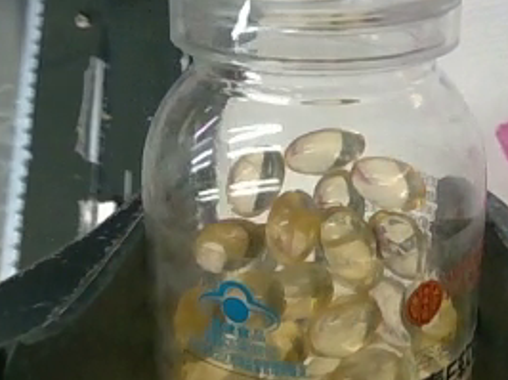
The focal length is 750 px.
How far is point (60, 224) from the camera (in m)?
0.45
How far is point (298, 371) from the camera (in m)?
0.09
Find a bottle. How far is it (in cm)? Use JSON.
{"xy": [316, 149], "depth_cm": 8.7}
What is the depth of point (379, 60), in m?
0.09
